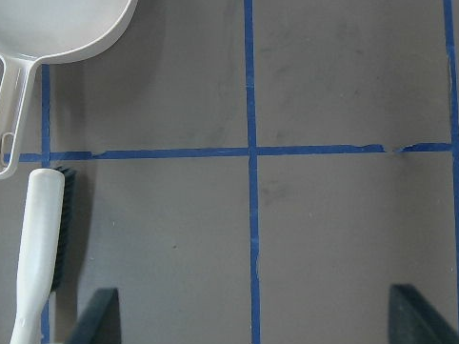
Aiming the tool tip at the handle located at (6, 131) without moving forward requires 23.4 cm to the left and 3.6 cm up.
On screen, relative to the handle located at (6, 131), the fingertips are lower.
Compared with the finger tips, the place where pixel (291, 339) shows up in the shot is lower.
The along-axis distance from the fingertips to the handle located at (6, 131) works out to 30.2 cm.
